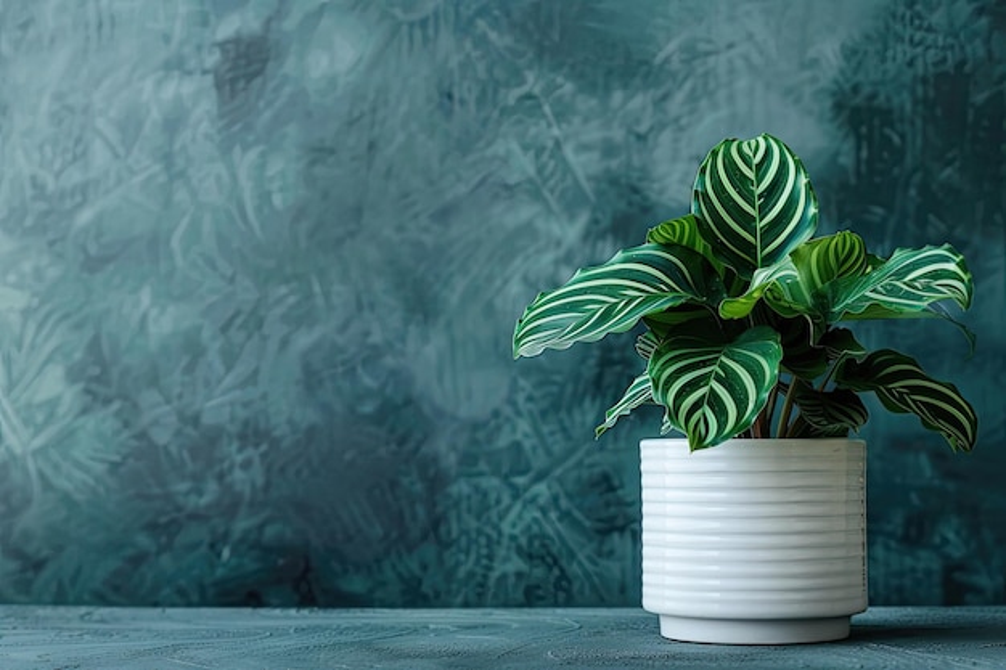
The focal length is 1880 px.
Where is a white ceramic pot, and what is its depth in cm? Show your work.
Position in the image: (754, 539)
Edge pixels: (643, 540), (865, 539)
Size in pixels = sqrt((865 - 643)^2 + (540 - 539)^2) = 222 px
Actual size ≈ 14.8 cm
Distance from the camera = focal length * actual size / size in pixels = 1880 * 14.8 / 222 = 125.3 cm
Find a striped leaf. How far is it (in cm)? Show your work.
Position in the image: (616, 298)
Edge pixels: (515, 335), (707, 262)
Size in pixels = sqrt((707 - 515)^2 + (335 - 262)^2) = 205 px
Actual size ≈ 13.5 cm
Distance from the camera = focal length * actual size / size in pixels = 1880 * 13.5 / 205 = 123.8 cm
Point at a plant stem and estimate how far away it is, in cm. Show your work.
Position in the image: (786, 410)
Edge pixels: (780, 437), (794, 376)
Size in pixels = sqrt((794 - 780)^2 + (437 - 376)^2) = 63 px
Actual size ≈ 4.3 cm
Distance from the camera = focal length * actual size / size in pixels = 1880 * 4.3 / 63 = 128.3 cm
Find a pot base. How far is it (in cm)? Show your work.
Position in the image: (754, 630)
Edge pixels: (661, 630), (847, 630)
Size in pixels = 847 - 661 = 186 px
Actual size ≈ 12.6 cm
Distance from the camera = focal length * actual size / size in pixels = 1880 * 12.6 / 186 = 127.4 cm
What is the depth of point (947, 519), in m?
1.523
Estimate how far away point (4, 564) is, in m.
1.588
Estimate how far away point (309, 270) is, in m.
1.582
